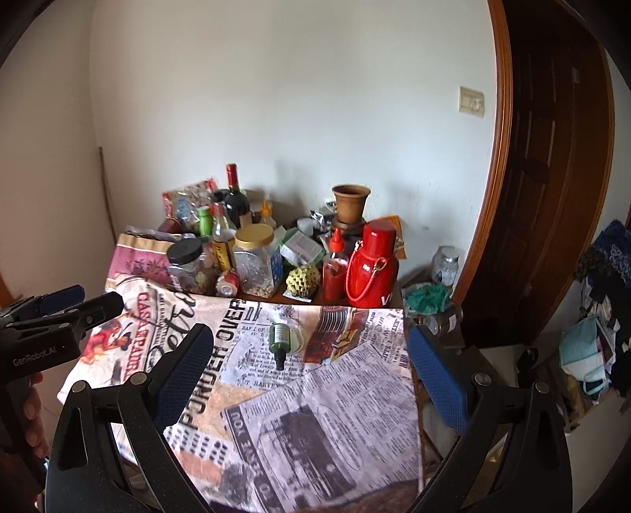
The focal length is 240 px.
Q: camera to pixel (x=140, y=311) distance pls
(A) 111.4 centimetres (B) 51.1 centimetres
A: B
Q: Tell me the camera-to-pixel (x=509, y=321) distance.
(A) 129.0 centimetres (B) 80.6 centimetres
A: A
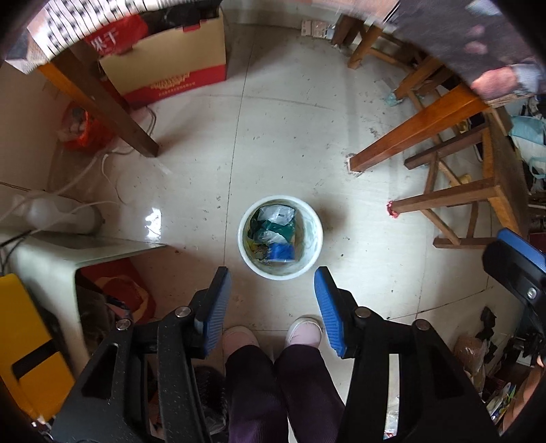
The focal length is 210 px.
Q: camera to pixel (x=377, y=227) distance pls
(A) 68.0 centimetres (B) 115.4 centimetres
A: A
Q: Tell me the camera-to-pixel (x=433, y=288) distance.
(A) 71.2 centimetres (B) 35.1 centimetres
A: A
